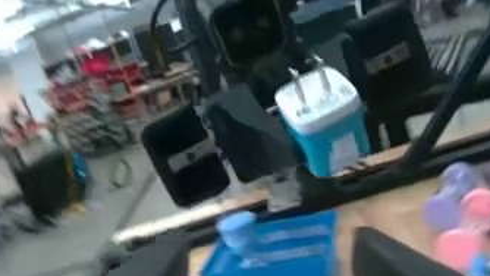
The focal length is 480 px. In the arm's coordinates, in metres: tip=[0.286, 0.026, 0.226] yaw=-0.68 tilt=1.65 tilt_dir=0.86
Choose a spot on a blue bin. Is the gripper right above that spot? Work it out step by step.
Blue bin: at (282, 275)
Going straight down, the gripper lands: below the picture
Error right in the picture ≈ -0.030 m
Error up in the picture ≈ 0.369 m
Picture right, in the arm's axes = (cos(yaw), sin(yaw)) = (cos(-0.68), sin(-0.68)) = (0.778, -0.629)
Picture up, in the arm's axes = (-sin(yaw), cos(yaw)) = (0.629, 0.778)
Move = error right × picture right + error up × picture up = -0.030 × (0.778, -0.629) + 0.369 × (0.629, 0.778) = (0.209, 0.306) m
New position = tip + move = (0.286, 0.026) + (0.209, 0.306) = (0.495, 0.332) m
Length of the move = √(0.209² + 0.306²) = 0.371 m
Lined up (within 0.02 m)? 0.371 ≥ 0.02, so no
